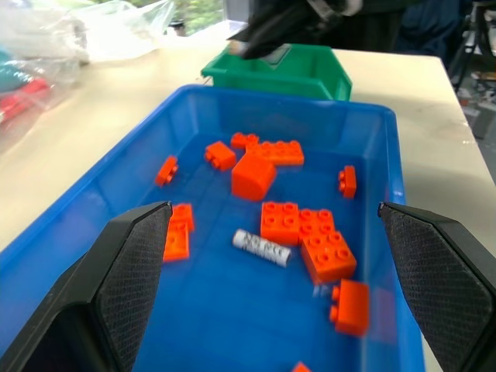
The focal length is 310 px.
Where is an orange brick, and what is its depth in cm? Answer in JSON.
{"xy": [349, 314], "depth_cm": 18.8}
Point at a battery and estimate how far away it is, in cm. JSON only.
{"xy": [276, 253], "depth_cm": 22.5}
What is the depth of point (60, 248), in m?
0.204
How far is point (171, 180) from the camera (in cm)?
30.4
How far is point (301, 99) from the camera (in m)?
0.312
